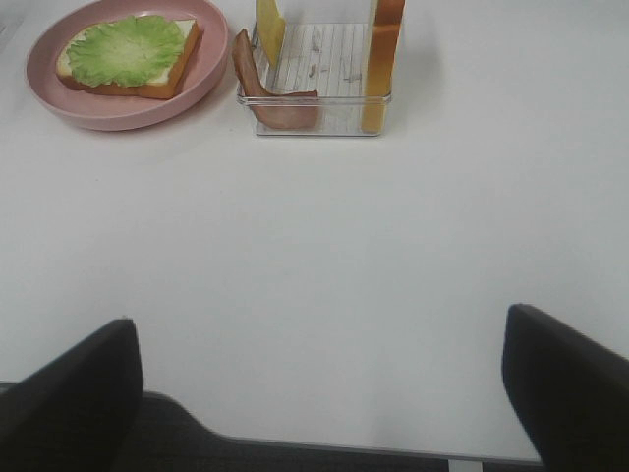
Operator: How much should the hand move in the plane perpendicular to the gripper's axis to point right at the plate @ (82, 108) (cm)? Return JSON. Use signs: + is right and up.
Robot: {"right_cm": -21.6, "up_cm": 0.0}
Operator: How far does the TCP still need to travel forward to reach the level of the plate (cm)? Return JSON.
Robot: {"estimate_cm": 38.8}
